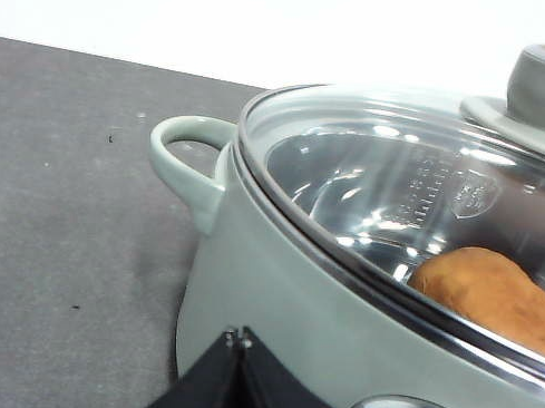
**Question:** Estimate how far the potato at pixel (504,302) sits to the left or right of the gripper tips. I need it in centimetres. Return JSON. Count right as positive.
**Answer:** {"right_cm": 11.0}

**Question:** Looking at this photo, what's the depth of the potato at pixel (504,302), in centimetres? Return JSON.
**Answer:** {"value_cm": 21.0}

